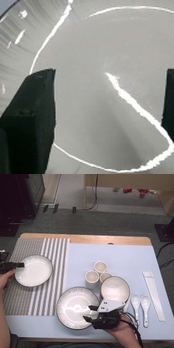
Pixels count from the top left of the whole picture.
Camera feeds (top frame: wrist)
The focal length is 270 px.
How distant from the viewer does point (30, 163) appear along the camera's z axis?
7.6 cm

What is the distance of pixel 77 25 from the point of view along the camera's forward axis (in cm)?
20.2

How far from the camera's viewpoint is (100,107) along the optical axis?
0.548ft

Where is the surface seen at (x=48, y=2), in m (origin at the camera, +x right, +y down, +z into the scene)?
(-0.029, -0.063, 0.198)

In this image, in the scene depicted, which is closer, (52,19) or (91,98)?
(91,98)

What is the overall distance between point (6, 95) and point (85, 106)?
49mm

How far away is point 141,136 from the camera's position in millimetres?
152

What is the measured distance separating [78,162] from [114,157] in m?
0.02

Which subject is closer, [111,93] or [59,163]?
[59,163]

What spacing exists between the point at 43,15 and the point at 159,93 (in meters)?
0.10

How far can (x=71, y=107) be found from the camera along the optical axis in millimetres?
169

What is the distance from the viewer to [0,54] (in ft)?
0.57

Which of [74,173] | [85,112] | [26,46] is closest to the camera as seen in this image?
[74,173]

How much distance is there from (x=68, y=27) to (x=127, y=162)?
0.11m

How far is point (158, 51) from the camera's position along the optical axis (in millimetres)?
183

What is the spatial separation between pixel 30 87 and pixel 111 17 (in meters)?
0.13

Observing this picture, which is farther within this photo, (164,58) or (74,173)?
(164,58)

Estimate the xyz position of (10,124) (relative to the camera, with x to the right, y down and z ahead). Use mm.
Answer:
(-21, 10, 74)

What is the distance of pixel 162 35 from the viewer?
0.620 ft

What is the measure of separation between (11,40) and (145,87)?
95mm

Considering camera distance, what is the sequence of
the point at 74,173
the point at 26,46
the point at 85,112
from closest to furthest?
the point at 74,173 < the point at 85,112 < the point at 26,46

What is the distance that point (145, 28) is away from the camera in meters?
0.20

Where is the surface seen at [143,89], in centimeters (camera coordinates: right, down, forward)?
(3.6, 0.1, 17.0)
